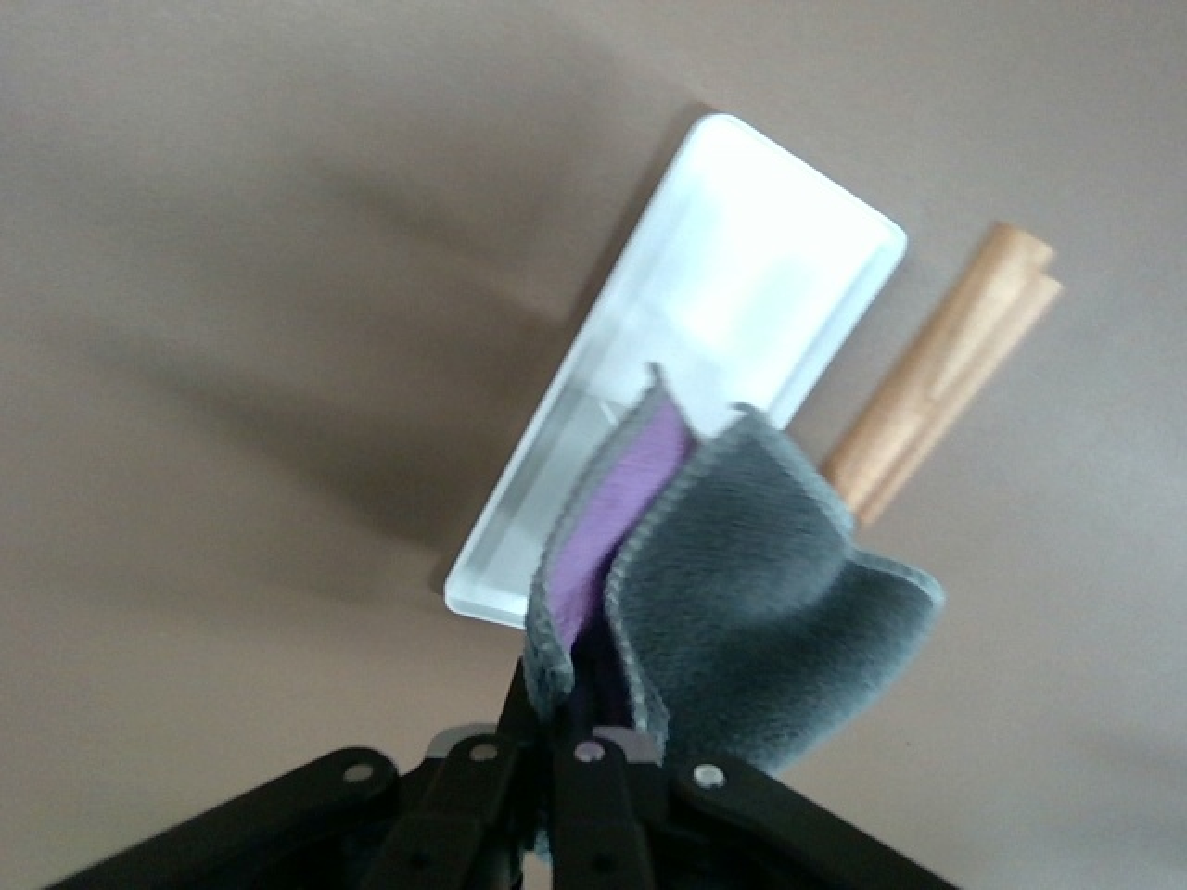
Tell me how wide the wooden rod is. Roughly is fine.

2 cm

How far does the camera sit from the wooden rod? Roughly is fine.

17 cm

